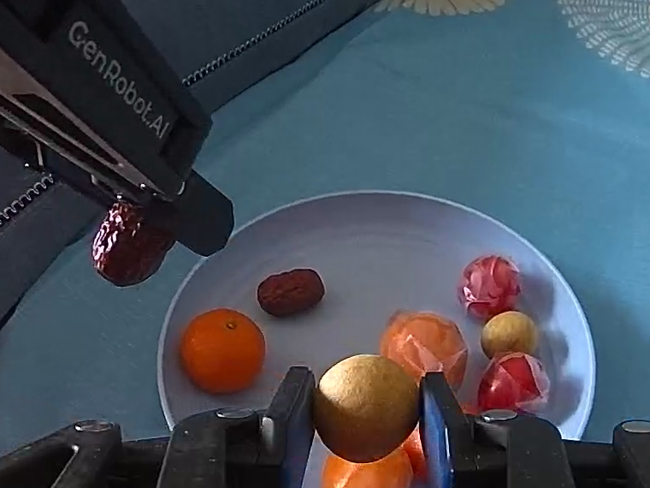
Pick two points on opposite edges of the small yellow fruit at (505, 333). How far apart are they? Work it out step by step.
Real size ~ 2.7 cm
Edges: (482, 336), (538, 330)
Size in the image = sqrt((538 - 482)**2 + (336 - 330)**2) = 56 px
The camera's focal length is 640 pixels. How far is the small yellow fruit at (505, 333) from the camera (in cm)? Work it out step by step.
Distance = focal length * real size / size in the image = 640 * 2.7 / 56 = 30.9 cm
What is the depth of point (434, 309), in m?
0.32
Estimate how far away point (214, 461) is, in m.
0.08
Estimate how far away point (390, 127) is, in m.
0.43
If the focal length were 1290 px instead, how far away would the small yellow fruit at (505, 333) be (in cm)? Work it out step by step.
Distance = focal length * real size / size in the image = 1290 * 2.7 / 56 = 62.2 cm
